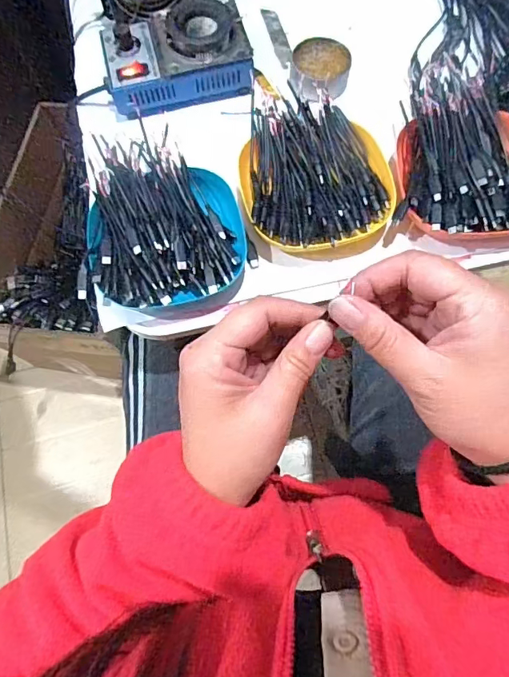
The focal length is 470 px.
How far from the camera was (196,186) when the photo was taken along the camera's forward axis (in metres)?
0.436

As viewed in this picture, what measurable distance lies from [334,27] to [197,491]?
546mm

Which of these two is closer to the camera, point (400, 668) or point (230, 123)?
point (400, 668)

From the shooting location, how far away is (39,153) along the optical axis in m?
0.832

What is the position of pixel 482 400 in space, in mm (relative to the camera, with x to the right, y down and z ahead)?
(106, 29, 217)

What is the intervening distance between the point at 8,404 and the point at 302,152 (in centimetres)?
77.3

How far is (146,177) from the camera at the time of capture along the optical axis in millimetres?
434

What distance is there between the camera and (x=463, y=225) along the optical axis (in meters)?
0.405

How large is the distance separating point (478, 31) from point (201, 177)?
1.189 feet

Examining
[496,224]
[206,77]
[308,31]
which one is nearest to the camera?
[496,224]

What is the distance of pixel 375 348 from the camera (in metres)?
0.230

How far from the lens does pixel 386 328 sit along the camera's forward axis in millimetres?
227

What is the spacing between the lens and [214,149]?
1.484 feet

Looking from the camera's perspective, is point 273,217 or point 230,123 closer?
point 273,217

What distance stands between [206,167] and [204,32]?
0.154m

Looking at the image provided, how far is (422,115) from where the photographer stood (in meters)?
0.438

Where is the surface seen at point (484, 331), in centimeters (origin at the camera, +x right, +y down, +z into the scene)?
(10.5, -0.3, 21.2)

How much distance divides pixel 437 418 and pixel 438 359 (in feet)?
0.098

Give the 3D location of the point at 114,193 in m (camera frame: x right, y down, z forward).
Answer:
(-0.127, -0.132, 0.422)

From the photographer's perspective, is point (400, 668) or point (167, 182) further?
point (167, 182)

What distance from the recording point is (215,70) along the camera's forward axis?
1.562ft

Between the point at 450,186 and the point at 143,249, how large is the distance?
27.6cm

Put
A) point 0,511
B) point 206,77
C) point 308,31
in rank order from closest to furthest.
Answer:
point 206,77
point 308,31
point 0,511
